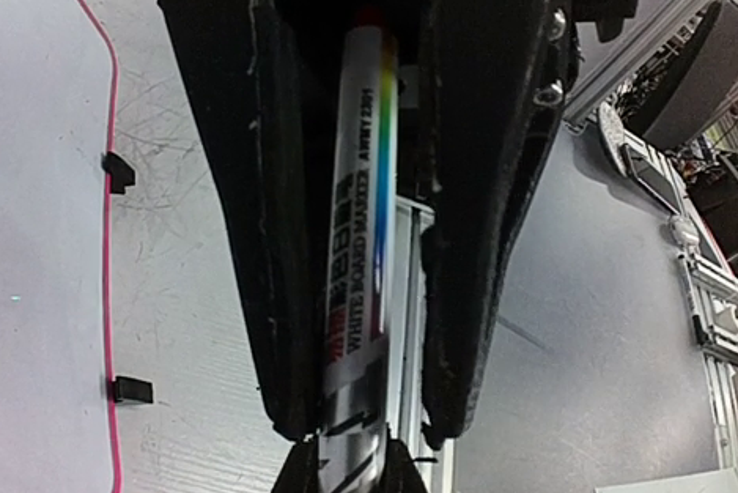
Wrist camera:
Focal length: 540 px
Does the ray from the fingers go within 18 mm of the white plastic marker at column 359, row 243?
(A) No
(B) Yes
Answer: A
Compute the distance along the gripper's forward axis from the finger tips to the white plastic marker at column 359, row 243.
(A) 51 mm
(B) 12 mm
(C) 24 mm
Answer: B
